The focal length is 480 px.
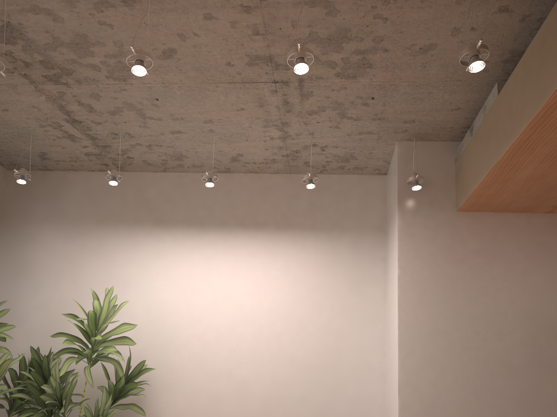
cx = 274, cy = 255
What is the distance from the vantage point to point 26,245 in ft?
16.1

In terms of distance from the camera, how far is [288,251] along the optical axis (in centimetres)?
460

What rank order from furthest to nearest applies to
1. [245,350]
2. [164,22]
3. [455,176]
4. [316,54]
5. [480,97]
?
[245,350], [455,176], [480,97], [316,54], [164,22]

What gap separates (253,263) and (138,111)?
1712 millimetres

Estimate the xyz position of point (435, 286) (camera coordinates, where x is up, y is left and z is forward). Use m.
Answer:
(-0.24, -1.23, 3.68)

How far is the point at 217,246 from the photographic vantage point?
4.68 m

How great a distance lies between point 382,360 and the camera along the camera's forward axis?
14.0ft

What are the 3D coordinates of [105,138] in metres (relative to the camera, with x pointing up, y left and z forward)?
(1.03, 1.50, 4.24)

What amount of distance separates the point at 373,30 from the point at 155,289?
3.04m

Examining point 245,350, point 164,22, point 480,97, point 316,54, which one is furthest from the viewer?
point 245,350

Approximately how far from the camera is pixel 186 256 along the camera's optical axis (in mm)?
4694

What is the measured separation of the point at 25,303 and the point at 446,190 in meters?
4.07

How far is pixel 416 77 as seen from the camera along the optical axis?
312 centimetres

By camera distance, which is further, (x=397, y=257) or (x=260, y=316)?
(x=260, y=316)

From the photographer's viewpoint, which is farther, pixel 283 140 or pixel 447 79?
pixel 283 140

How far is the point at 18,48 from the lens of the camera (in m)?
3.06

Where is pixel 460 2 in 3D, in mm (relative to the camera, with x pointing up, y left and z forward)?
(1307, -961, 2485)

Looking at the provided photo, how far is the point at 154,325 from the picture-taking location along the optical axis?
4.56 meters

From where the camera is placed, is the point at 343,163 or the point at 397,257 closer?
the point at 397,257

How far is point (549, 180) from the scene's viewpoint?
3122mm

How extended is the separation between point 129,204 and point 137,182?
25 cm

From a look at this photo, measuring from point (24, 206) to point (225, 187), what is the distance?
2.12 metres

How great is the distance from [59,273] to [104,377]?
1.14m
